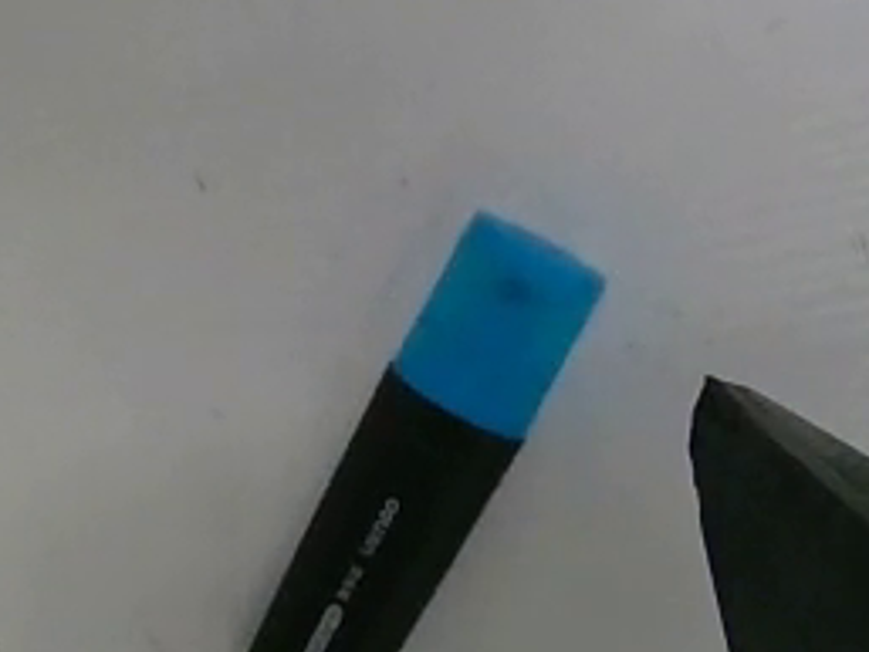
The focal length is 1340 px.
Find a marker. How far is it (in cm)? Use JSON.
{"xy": [441, 427], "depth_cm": 23.2}
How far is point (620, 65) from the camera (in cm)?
23.3
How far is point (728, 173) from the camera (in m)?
0.230
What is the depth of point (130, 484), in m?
0.266
